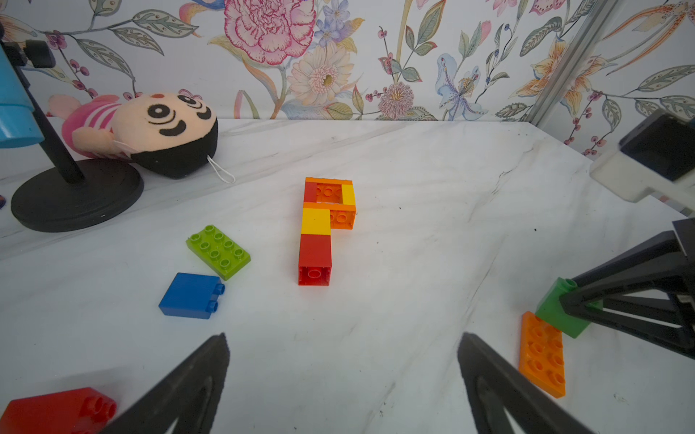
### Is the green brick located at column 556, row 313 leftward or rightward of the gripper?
right

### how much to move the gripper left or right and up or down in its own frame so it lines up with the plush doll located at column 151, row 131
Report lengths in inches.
8.6in left and 1.5in up

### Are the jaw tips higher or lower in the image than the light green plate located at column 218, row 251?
lower

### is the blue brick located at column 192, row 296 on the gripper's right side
no

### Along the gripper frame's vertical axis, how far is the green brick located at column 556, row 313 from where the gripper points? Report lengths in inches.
3.0in down

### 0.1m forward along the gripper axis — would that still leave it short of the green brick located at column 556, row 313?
no

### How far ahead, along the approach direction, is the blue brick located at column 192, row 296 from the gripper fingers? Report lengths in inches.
about 3.8in

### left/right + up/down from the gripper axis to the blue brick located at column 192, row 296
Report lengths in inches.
5.2in left and 2.7in down

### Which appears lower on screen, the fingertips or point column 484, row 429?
point column 484, row 429

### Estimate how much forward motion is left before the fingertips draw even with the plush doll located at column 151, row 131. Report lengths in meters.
about 0.221m

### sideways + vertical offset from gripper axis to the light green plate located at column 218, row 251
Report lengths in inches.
5.0in left and 2.3in down

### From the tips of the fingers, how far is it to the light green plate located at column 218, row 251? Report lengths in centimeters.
about 20.0cm

